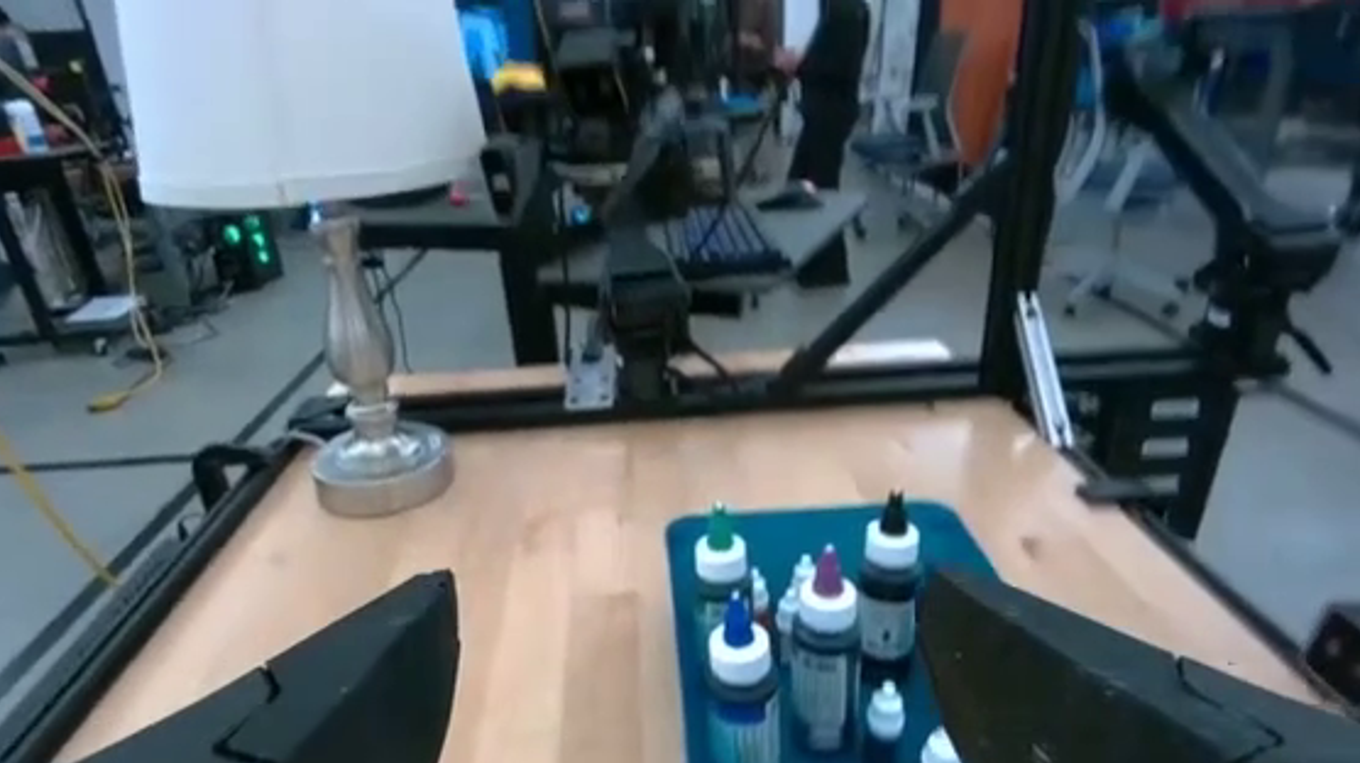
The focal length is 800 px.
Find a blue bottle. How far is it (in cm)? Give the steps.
Location: (744, 700)
Edges: (710, 700), (779, 700)
Apparent span = 779 - 710 = 69 px
Physical span ≈ 3.1 cm
Depth = focal length · physical span / apparent span = 800 · 3.1 / 69 = 35.9 cm
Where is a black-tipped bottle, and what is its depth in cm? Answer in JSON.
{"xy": [891, 546], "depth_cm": 41.7}
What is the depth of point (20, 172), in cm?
321.4
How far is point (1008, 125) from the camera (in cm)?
68.2
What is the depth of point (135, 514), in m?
2.315
